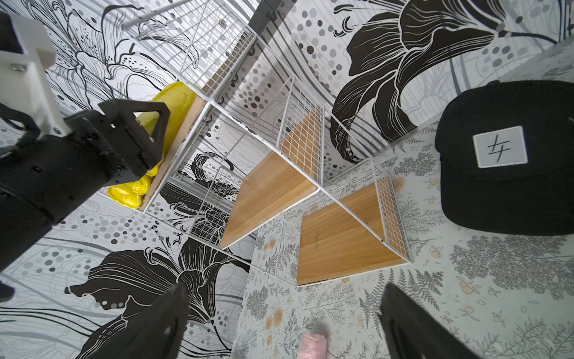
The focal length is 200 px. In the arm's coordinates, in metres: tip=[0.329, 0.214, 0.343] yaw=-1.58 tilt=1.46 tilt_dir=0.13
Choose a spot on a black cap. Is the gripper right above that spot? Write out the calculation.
Black cap: pixel (503, 174)
Going straight down, the gripper lands: below the image
Offset right in the image ≈ 0.146 m
Offset up in the image ≈ 0.191 m
Image right, in the arm's axes = (cos(yaw), sin(yaw)) = (cos(-1.58), sin(-1.58)) = (-0.009, -1.000)
Image up, in the arm's axes = (-sin(yaw), cos(yaw)) = (1.000, -0.009)
Move = offset right × image right + offset up × image up = 0.146 × (-0.009, -1.000) + 0.191 × (1.000, -0.009) = (0.190, -0.148) m
New position = tip + move = (0.329, 0.214) + (0.190, -0.148) = (0.519, 0.066) m
Distance to move = √(0.190² + (-0.148)²) = 0.241 m
Lined up (within 0.02 m)? 0.241 ≥ 0.02, so no
